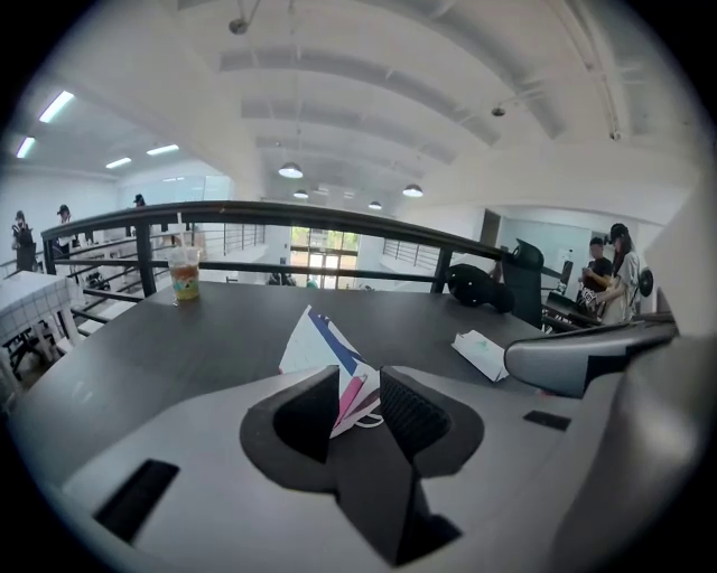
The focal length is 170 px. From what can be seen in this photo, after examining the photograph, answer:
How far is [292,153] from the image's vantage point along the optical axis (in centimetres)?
444.7

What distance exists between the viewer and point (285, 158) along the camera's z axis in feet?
15.302

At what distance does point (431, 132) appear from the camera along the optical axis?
3206mm

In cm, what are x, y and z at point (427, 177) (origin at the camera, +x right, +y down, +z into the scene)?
(230.5, -378.5, 516.9)

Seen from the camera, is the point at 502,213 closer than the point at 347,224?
No

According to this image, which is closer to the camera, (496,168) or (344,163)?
(496,168)

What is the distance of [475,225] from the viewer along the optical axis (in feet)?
12.876

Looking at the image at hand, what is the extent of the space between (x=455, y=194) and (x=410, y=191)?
1.403 meters

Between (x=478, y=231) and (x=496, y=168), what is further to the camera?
(x=478, y=231)

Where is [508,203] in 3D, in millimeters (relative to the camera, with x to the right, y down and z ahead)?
(3317, -1860, 2922)

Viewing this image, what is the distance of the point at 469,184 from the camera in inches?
148.19

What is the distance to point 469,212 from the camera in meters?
3.968

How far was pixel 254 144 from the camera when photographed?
3.754 meters

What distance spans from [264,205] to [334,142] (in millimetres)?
5212

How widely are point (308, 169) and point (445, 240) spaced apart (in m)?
6.395

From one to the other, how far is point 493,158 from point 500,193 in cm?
97.5

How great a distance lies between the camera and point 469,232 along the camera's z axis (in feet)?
13.256
